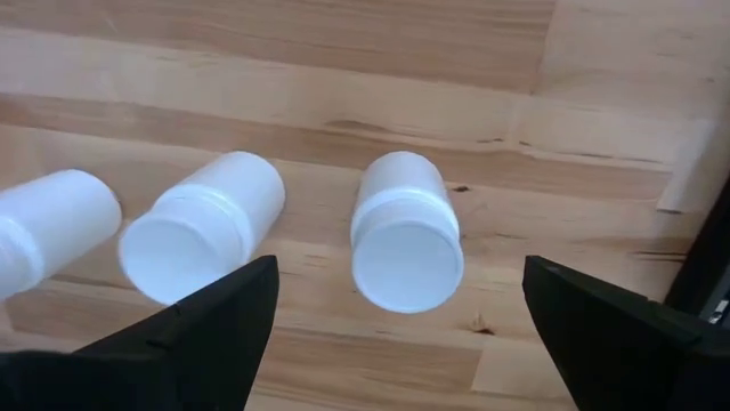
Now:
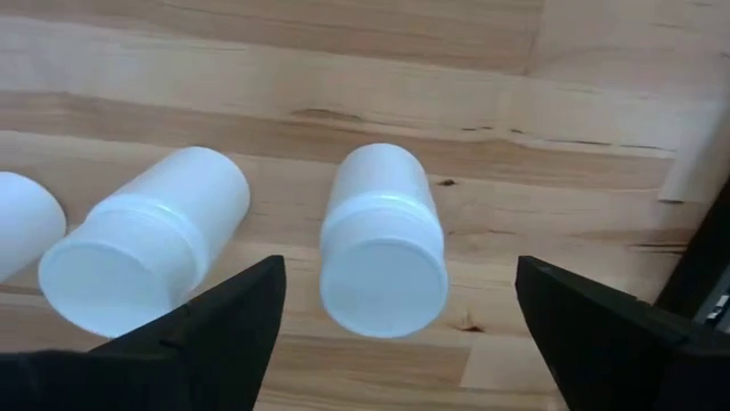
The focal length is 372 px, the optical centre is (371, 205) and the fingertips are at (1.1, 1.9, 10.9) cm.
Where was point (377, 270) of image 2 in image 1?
[402, 249]
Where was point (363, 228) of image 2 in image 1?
[389, 214]
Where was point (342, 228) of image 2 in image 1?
[371, 216]
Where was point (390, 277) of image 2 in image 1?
[413, 256]
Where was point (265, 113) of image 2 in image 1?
[302, 123]
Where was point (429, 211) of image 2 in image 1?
[446, 205]
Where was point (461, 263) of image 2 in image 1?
[472, 264]
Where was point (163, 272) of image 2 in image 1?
[221, 247]
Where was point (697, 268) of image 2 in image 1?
[697, 275]
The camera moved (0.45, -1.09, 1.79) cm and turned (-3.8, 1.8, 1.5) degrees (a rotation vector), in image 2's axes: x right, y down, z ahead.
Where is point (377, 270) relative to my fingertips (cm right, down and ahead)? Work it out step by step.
Same point in image 1: (402, 249)
Lens distortion: small
Corrected for the turn = (402, 249) rotated by (3.8, -1.8, -1.5) degrees = (391, 223)
Shift in y = 223 - 270 = -47 px
Pixels from centre = 223 - 205 = 18 px
Depth = (focal length * move down - pixels from centre * move ahead) / shift = (372 * (-1.09) - 18 * 1.79) / (-47) = (-405.48 - 32.22) / (-47) = -437.7 / (-47) = 9.3 cm
Right of the camera = (x - centre x) * depth / focal length = (377 - 371) * 9.3 / 372 = 0.2 cm
Down from the camera = (y - centre y) * depth / focal length = (270 - 205) * 9.3 / 372 = 1.6 cm
From the fingertips = (right, down, depth) - fingertips = (0.2, 1.6, 9.3) - (1.1, 1.9, 10.9) = (-0.9, -0.3, -1.6) cm
Is that point where the fingertips would close? yes
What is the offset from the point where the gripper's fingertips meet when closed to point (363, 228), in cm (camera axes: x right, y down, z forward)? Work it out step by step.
Same point in image 1: (389, 214)
Lens distortion: small
Corrected for the turn = (389, 214) rotated by (3.8, -1.8, -1.5) degrees = (377, 189)
Shift in y = 189 - 228 = -39 px
Pixels from centre = 189 - 205 = -16 px
Depth = (focal length * move down - pixels from centre * move ahead) / shift = (372 * (-1.09) - (-16) * 1.79) / (-39) = (-405.48 - (-28.64)) / (-39) = -376.84 / (-39) = 9.7 cm
Right of the camera = (x - centre x) * depth / focal length = (363 - 371) * 9.7 / 372 = -0.2 cm
Down from the camera = (y - centre y) * depth / focal length = (228 - 205) * 9.7 / 372 = 0.6 cm
From the fingertips = (right, down, depth) - fingertips = (-0.2, 0.6, 9.7) - (1.1, 1.9, 10.9) = (-1.3, -1.3, -1.2) cm
Is that point where the fingertips would close? maybe
